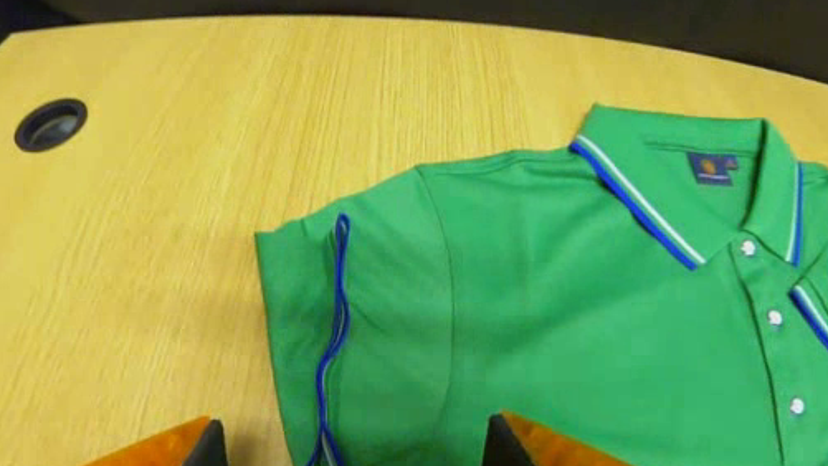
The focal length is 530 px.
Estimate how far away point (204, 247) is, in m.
0.24
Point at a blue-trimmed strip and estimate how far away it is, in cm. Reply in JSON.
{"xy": [326, 455], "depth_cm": 17.4}
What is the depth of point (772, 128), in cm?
27.2
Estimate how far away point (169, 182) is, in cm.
26.6
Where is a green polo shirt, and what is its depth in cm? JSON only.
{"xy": [642, 286], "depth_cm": 21.9}
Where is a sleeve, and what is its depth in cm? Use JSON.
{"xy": [356, 278], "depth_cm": 22.2}
